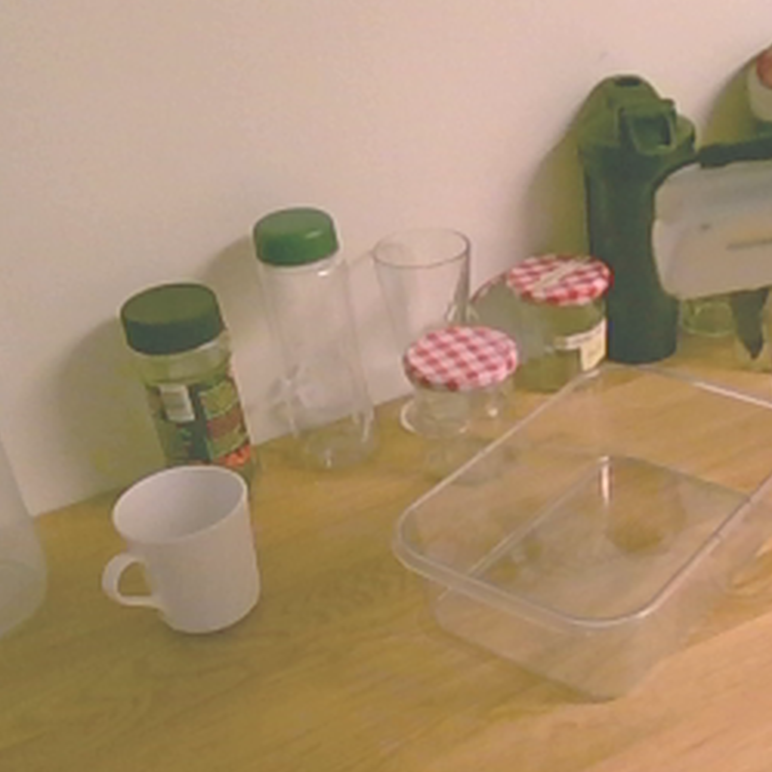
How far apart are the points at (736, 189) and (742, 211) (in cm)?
1.0
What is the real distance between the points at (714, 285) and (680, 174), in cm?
7.4
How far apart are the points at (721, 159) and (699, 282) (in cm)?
7.7
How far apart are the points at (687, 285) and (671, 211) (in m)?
0.05
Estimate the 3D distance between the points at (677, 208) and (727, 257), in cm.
4.0
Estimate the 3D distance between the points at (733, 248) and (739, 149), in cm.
5.4
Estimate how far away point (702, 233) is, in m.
0.56
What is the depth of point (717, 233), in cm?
55.9
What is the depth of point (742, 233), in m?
0.57
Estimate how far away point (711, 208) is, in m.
0.54
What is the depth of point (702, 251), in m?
0.57
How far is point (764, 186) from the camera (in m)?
0.55
